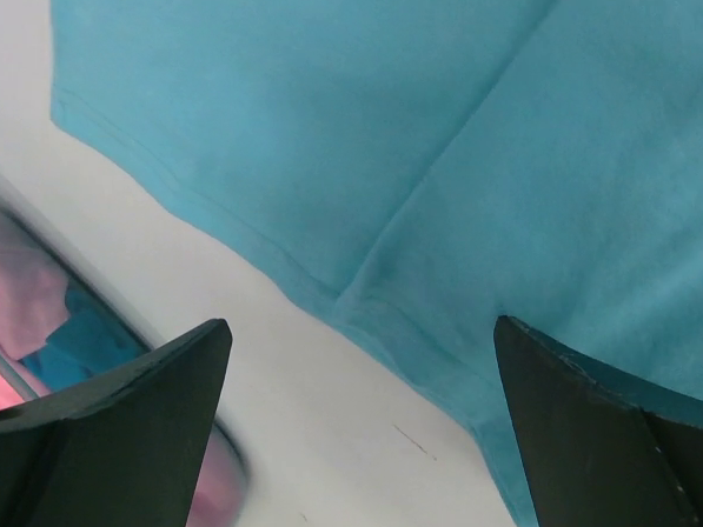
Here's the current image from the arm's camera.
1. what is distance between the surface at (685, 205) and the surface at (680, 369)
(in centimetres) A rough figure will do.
Approx. 5 cm.
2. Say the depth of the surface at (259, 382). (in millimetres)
Approx. 258 mm.
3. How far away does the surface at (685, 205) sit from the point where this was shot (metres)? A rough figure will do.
Approx. 0.11 m.
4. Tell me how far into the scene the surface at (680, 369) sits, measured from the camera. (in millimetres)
Approx. 128 mm.
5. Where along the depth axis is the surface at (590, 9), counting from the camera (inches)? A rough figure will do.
Approx. 4 in.
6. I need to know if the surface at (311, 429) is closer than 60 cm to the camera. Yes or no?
Yes.
